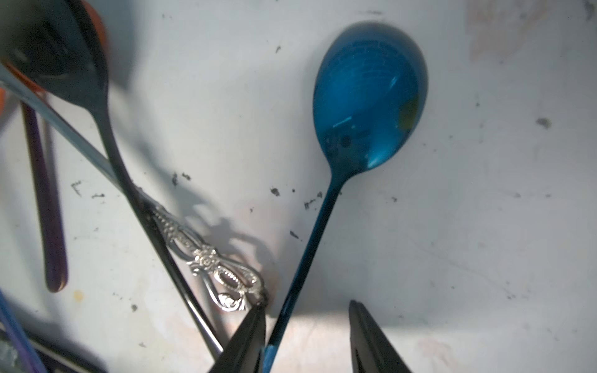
sideways and vertical correction to aim the gripper at the blue spoon at (368,97), in cm? Number only. Positive means left and down. Answer: (-2.3, -8.2)
The blue spoon at (368,97): still ahead of the fingertips after they advance 3 centimetres in the direction they face? Return a boolean. Answer: False
